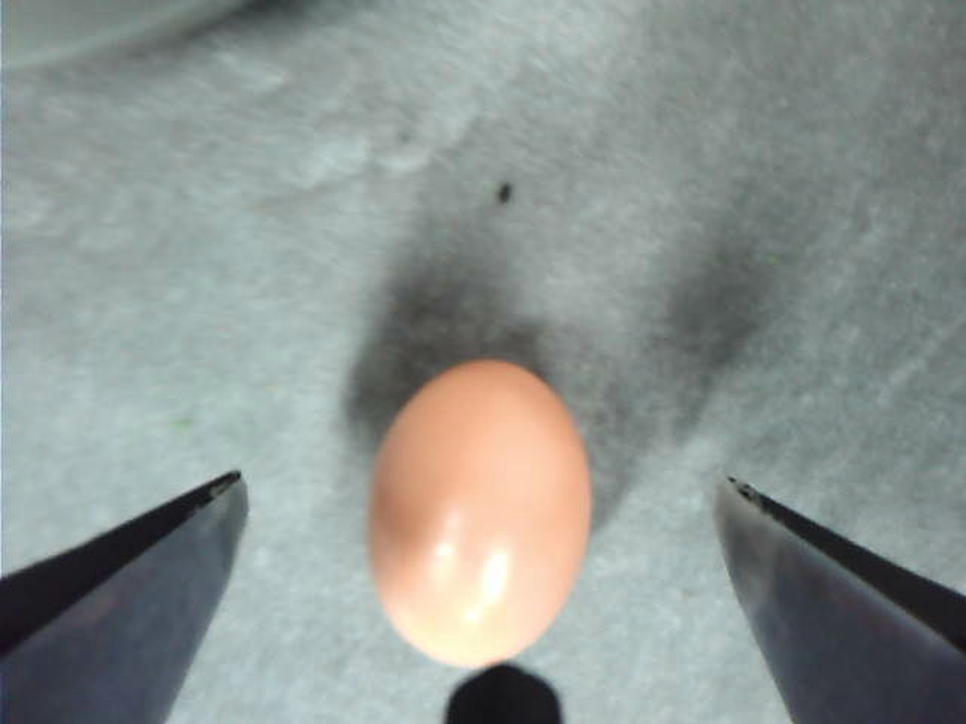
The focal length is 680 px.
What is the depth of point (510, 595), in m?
0.118
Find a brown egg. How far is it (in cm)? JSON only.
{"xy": [480, 481], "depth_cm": 11.7}
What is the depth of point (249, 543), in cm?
16.0
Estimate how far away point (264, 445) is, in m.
0.155
